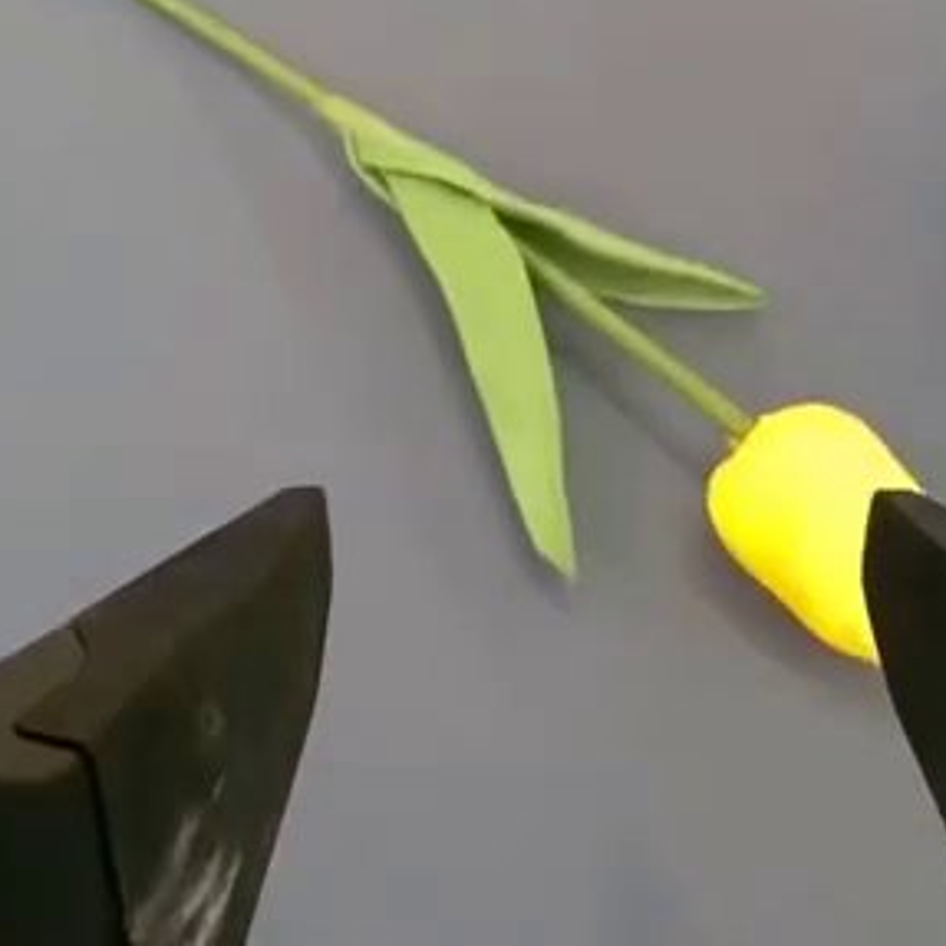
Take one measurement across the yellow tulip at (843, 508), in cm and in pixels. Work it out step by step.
Physical size ≈ 3.2 cm
Edge pixels: (768, 590), (894, 455)
Size in the image = √((894 − 768)² + (590 − 455)²) = 185 px
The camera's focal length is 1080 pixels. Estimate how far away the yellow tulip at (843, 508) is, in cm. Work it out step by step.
Distance from the camera = focal length × physical size / size in the image = 1080 × 3.2 / 185 = 18.7 cm
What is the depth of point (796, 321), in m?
0.235
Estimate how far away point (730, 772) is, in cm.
18.6
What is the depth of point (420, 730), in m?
0.189
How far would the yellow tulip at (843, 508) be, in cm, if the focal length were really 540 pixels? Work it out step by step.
Distance from the camera = focal length × physical size / size in the image = 540 × 3.2 / 185 = 9.3 cm
